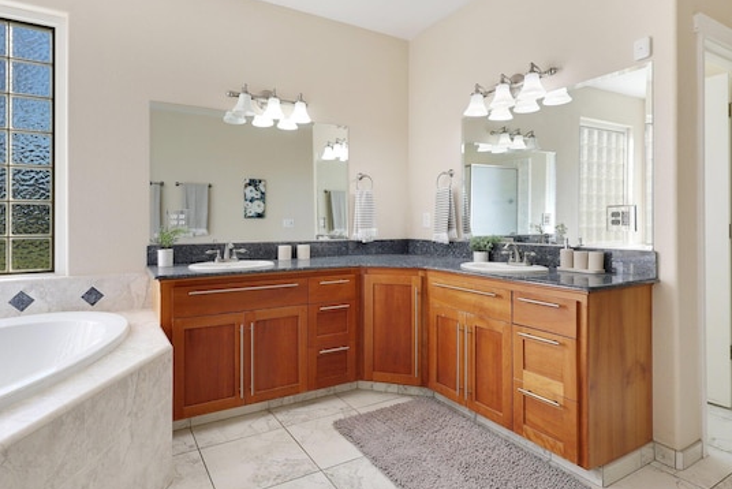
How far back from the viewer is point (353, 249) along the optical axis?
3348 mm

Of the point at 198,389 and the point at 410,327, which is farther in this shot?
the point at 410,327

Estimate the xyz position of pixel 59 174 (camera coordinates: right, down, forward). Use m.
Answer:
(-1.77, -0.41, 2.35)

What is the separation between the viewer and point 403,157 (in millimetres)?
3599

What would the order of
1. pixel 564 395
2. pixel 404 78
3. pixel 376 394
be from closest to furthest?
pixel 564 395 → pixel 376 394 → pixel 404 78

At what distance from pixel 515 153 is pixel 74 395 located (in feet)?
8.65

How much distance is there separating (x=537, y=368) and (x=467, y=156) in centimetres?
157

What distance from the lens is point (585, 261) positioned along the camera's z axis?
231 centimetres

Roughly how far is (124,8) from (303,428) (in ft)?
8.71

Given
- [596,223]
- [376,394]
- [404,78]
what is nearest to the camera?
[596,223]

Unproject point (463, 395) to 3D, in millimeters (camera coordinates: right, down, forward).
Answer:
(546, 854, 2499)

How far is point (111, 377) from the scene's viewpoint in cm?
142

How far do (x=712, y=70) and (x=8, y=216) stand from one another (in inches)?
164

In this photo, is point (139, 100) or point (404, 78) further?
point (404, 78)

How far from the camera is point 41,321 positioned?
2.02 m

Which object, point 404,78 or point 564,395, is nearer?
point 564,395

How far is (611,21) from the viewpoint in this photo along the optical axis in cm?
223

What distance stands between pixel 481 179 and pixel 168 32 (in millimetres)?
2266

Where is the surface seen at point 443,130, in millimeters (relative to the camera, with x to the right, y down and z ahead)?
(576, -866, 3262)

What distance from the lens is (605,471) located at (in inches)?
75.6

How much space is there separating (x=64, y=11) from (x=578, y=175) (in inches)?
120

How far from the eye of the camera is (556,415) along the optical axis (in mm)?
1983

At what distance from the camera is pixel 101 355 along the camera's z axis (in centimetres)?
158
